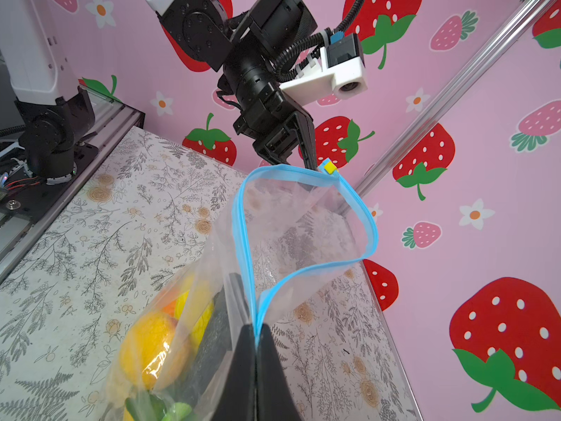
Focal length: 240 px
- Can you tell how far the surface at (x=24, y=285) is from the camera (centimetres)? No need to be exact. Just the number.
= 27
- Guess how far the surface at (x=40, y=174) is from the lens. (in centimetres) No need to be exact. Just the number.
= 35
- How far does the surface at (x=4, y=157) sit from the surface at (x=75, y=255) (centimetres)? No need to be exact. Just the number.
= 20
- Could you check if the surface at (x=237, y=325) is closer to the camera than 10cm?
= Yes.
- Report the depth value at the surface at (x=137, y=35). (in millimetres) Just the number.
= 519
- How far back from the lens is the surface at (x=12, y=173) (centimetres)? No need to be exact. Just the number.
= 33
